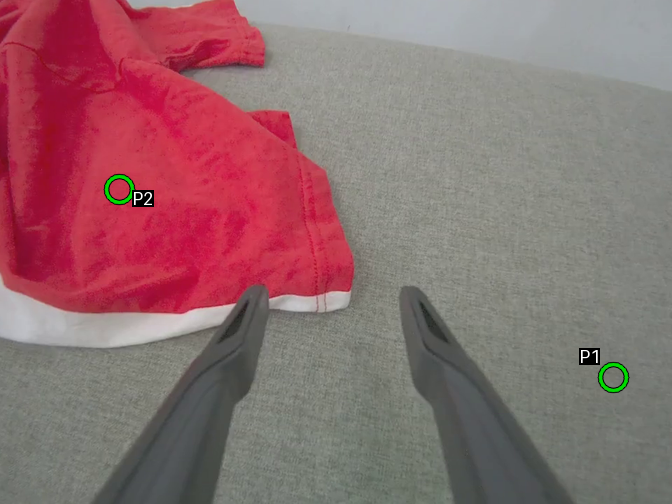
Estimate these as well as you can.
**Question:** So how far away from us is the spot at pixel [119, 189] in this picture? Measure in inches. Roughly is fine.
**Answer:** 7

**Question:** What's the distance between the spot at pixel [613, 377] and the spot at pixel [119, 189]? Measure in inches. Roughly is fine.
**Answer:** 10

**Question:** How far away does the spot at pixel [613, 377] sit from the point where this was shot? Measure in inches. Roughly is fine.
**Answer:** 6

